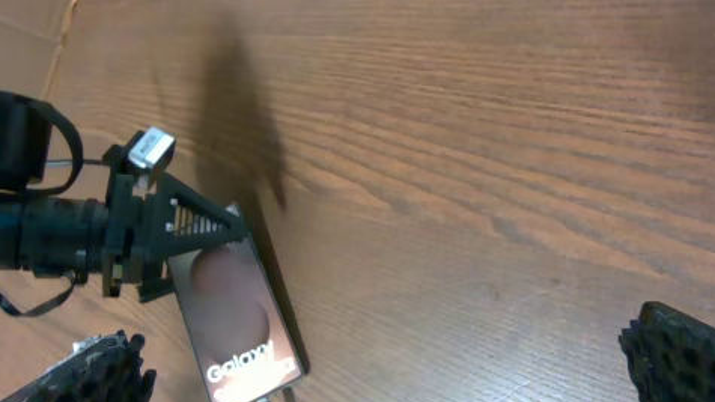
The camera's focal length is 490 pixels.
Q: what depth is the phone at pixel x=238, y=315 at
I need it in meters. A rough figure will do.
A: That's 0.40 meters.
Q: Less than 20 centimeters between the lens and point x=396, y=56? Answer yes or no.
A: No
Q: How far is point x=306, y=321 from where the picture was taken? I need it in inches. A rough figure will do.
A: Point x=306, y=321 sits about 16 inches away.
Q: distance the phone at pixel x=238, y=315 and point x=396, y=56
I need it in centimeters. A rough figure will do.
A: About 24 centimeters, straight-line.
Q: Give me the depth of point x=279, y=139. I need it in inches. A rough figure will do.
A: Estimated at 18 inches.
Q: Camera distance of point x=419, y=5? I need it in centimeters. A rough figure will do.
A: Maybe 38 centimeters.
